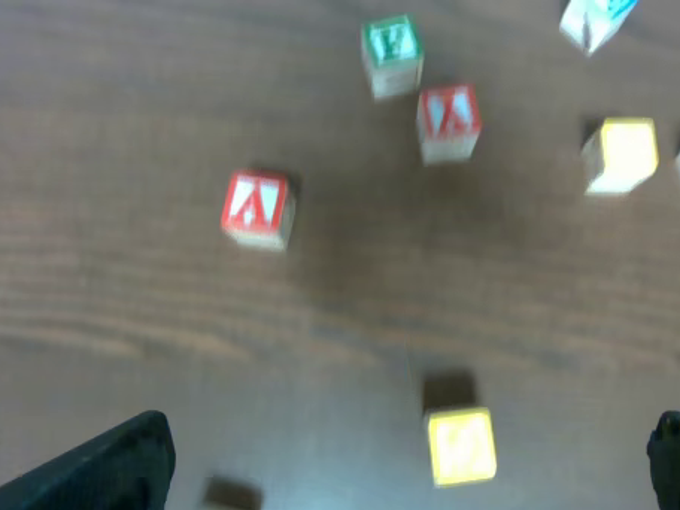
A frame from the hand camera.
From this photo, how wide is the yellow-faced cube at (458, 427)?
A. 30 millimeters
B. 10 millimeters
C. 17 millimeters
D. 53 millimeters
A
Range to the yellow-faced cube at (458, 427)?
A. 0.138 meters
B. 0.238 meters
B
